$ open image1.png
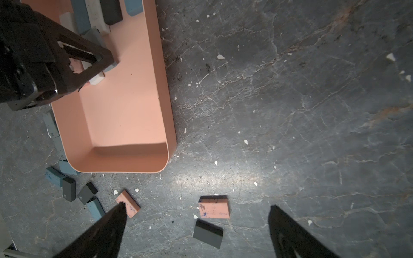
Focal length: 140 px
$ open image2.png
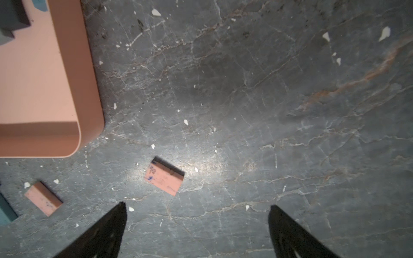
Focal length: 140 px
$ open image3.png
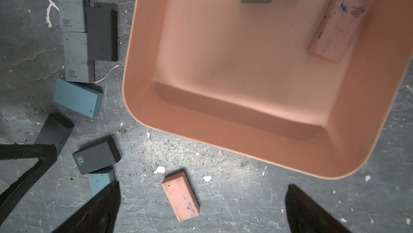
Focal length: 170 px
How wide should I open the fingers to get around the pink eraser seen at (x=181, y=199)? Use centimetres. A grasp on the pink eraser seen at (x=181, y=199) requires a jaw opening of about 2.8 cm.
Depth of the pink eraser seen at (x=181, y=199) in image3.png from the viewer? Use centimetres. In camera coordinates, the pink eraser seen at (x=181, y=199) in image3.png has a depth of 17.8 cm.
